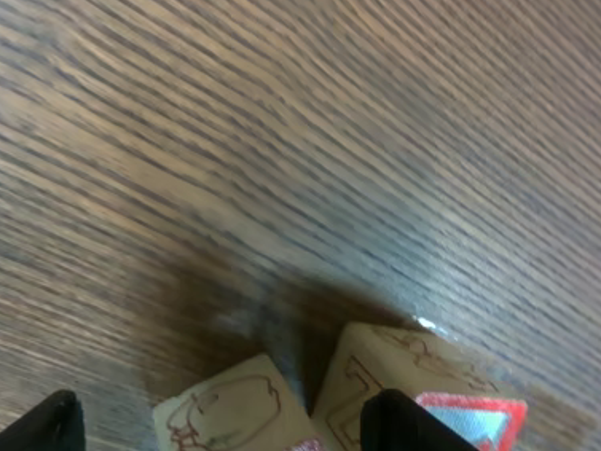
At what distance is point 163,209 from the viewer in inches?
4.09

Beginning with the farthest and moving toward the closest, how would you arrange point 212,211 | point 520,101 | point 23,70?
point 520,101, point 212,211, point 23,70

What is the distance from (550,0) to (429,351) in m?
0.086

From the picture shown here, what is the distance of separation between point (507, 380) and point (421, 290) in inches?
1.78

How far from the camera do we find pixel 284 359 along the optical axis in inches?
4.91

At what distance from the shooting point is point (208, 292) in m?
0.113

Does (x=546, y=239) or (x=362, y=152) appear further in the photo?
(x=546, y=239)

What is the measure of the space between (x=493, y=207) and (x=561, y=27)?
1.75 inches

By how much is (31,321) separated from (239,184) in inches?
2.03

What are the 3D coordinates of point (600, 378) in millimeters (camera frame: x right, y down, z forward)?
(92, 47, 171)

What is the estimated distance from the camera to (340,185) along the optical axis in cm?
11.8

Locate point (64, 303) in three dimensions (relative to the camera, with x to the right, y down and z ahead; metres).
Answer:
(-0.048, 0.016, 0.101)

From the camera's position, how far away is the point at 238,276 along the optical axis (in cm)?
11.4

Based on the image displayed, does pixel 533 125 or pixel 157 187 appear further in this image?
pixel 533 125

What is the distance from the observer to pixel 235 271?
11.4cm

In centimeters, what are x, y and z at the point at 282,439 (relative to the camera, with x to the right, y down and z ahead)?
(-0.4, 4.1, 9.9)

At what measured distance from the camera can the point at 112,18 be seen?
0.092 m

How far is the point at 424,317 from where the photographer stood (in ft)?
0.452

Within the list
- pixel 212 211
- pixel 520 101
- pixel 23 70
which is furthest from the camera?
pixel 520 101

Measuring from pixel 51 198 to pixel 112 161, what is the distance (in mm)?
14

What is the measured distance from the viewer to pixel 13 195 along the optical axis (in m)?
0.092

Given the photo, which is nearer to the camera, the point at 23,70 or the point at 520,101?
the point at 23,70
